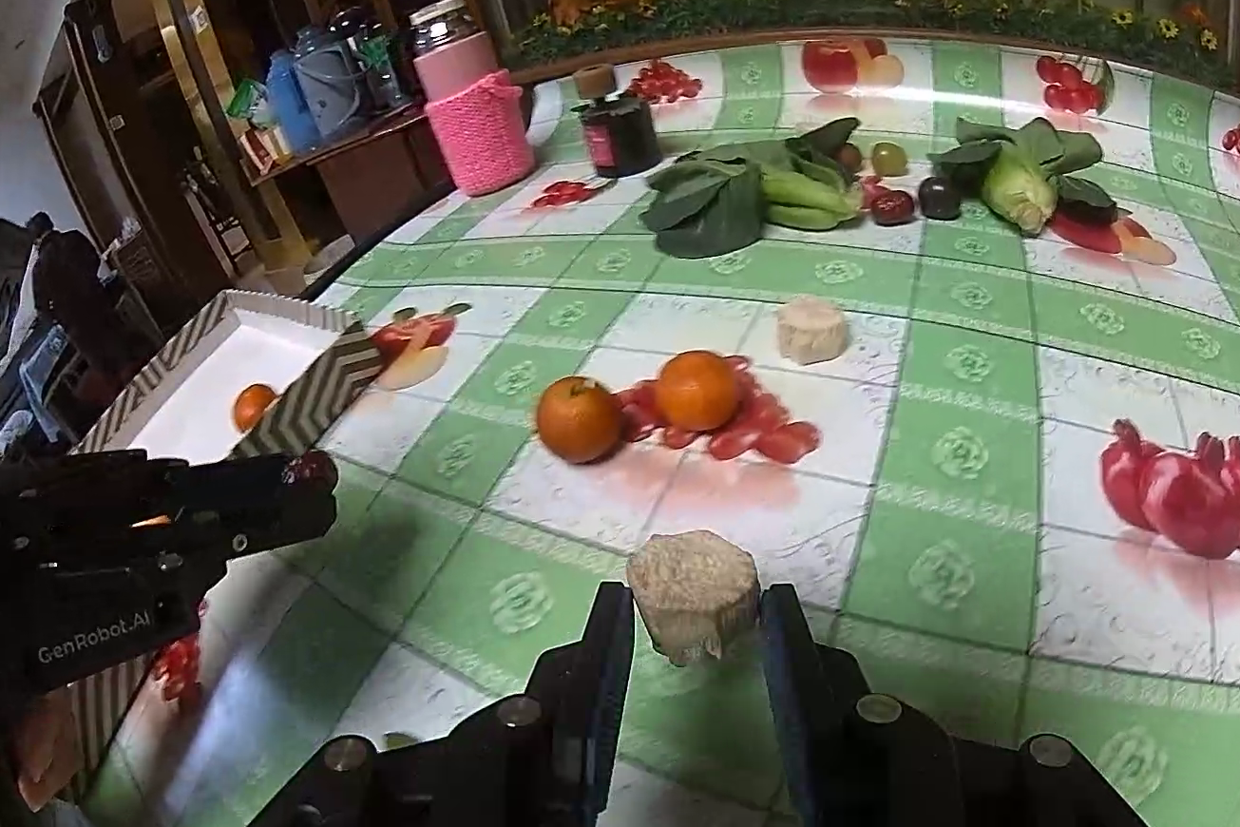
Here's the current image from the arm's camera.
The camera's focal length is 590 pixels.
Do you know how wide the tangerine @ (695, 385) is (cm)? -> 3.1 cm
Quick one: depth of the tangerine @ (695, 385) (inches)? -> 8.1 in
